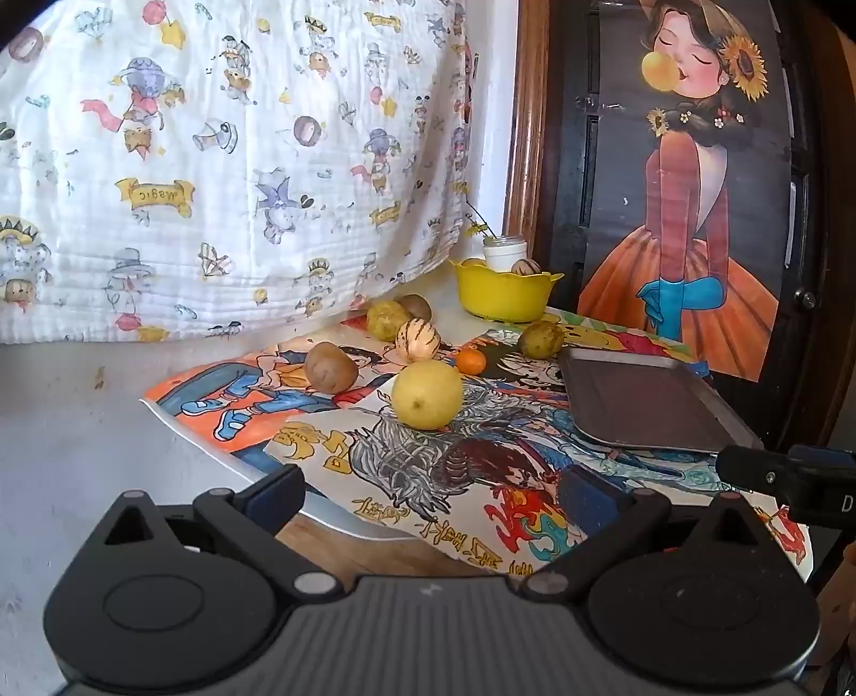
Which side of the image centre has room free of the girl, left or right? Answer: left
In a depth image where larger numbers mean farther from the camera, which would have the smaller value, the brown kiwi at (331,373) or the girl? Answer: the brown kiwi
If a plate must go to the right of both the girl and the white jar in the image, which one must it go beside, the white jar or the girl? Answer: the girl
With +z pointing forward from the camera, does the white jar have the greater z coordinate compared with the brown kiwi? Answer: yes
Suppose the brown kiwi leans over sideways onto the white jar. Which side of the brown kiwi should be propped, right or left, camera's view? Answer: right
